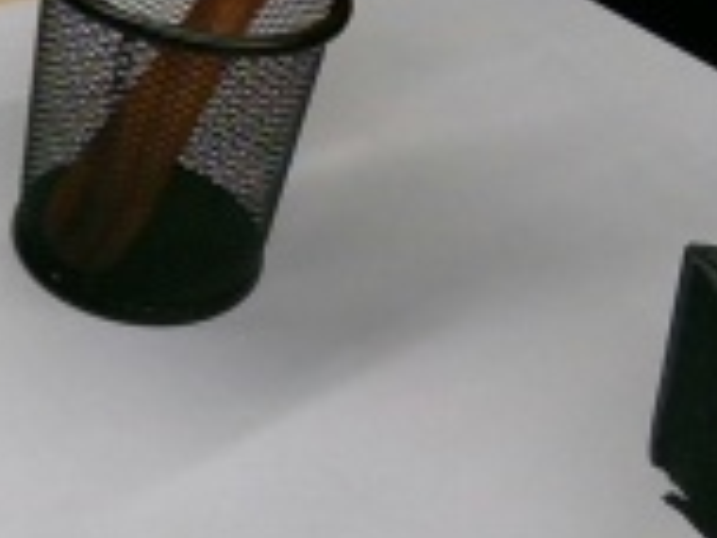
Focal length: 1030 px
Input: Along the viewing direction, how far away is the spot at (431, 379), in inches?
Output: ~12.9 in
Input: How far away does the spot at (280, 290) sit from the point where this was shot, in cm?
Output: ~34.0 cm
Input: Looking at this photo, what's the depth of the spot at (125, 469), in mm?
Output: ~263 mm
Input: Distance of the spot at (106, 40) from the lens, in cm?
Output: ~25.3 cm
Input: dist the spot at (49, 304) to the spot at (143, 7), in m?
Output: ~0.099 m
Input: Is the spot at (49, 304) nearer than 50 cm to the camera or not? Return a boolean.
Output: true
